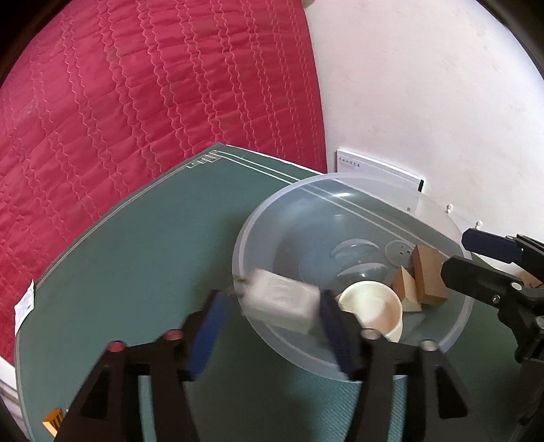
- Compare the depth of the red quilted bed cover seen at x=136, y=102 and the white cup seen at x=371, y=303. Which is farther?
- the red quilted bed cover
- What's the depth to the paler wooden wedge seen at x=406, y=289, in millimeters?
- 136 millimeters
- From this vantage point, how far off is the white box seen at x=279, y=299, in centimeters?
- 11.7 centimeters
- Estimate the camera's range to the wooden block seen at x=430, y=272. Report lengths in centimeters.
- 14.7 centimeters
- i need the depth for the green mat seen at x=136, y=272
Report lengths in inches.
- 9.1 inches
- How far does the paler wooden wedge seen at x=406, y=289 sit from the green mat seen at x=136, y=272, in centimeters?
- 29.9 centimeters
